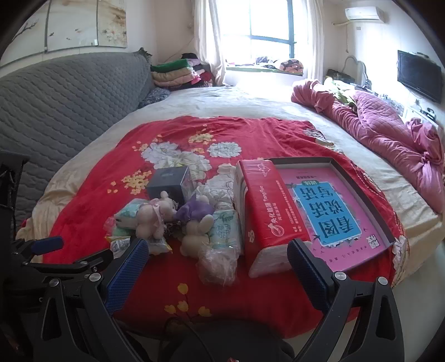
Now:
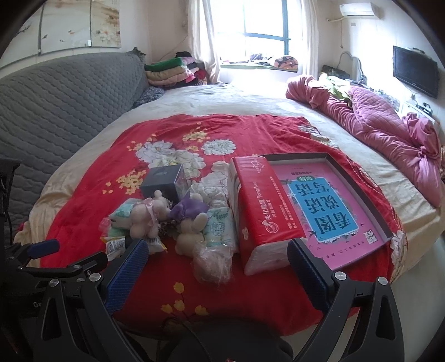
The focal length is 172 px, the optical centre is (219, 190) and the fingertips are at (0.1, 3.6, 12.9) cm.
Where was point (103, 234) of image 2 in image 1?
[108, 234]
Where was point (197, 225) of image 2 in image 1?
[202, 227]
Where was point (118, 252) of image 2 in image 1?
[123, 252]
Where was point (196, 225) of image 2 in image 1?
[202, 227]
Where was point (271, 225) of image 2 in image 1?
[277, 229]
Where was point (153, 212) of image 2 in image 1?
[160, 213]
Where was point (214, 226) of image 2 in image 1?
[219, 228]
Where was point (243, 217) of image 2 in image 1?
[249, 220]
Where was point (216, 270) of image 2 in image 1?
[221, 272]
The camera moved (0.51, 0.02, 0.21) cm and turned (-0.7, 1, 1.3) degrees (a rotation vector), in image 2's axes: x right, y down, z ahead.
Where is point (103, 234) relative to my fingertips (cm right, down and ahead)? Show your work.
Same point in image 1: (108, 234)
Lens distortion: too large to triangulate
Estimated depth ≈ 24.7 cm
Right of the camera ≈ -20.4 cm
Down from the camera ≈ 7.8 cm
Offset = (right, down, depth) - fingertips = (-20.4, 7.8, 24.7) - (0.1, 3.6, 12.9) = (-20.5, 4.2, 11.8) cm
Is that point where the fingertips would close? no
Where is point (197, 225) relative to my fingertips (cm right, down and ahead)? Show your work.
Same point in image 1: (202, 227)
Lens distortion: small
Corrected for the turn = (202, 227) rotated by (0.7, -1, -1.3) degrees = (200, 225)
Shift in x = 200 - 197 = 3 px, too small to triangulate
Estimated depth ≈ 24.6 cm
Right of the camera = (x - centre x) · depth / focal length = (197 - 219) · 24.6 / 172 = -3.1 cm
Down from the camera = (y - centre y) · depth / focal length = (225 - 190) · 24.6 / 172 = 5.0 cm
Offset = (right, down, depth) - fingertips = (-3.1, 5.0, 24.6) - (0.1, 3.6, 12.9) = (-3.2, 1.4, 11.7) cm
Is that point where the fingertips would close? no
